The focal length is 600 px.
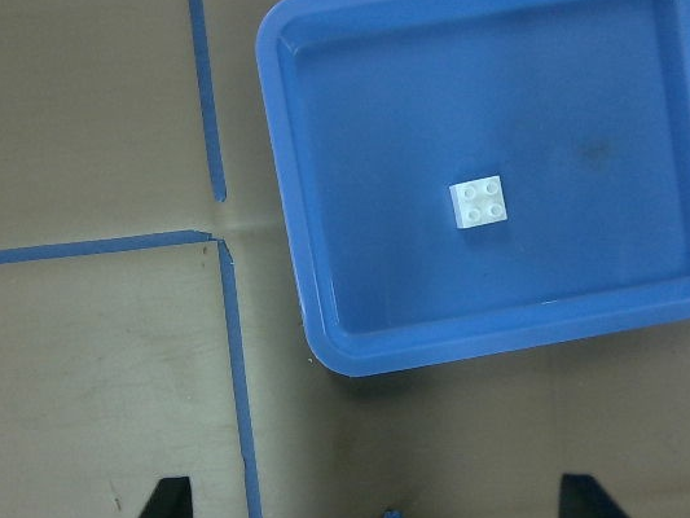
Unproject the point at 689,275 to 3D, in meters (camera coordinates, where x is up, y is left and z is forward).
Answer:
(-0.012, -0.260, 0.456)

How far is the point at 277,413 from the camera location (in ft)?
1.473

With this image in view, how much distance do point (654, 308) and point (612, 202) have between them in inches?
3.28

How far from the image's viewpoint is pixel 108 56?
43.1 cm

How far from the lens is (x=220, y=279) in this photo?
17.41 inches

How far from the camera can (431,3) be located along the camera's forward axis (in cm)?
42.1

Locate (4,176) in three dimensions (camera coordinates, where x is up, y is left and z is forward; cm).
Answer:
(6.0, 24.8, 43.2)

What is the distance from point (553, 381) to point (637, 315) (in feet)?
0.256

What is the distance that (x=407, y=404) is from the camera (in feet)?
1.486

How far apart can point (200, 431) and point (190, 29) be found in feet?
0.974

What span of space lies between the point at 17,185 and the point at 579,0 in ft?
1.421

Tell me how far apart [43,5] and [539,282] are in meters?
0.415

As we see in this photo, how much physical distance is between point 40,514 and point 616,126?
521 millimetres

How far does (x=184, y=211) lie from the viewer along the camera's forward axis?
0.439 meters

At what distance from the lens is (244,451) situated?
1.473 ft

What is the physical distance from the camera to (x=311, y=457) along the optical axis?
45.2cm

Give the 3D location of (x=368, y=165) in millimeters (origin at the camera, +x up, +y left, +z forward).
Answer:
(69, -17, 442)

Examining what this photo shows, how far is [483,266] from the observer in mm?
450
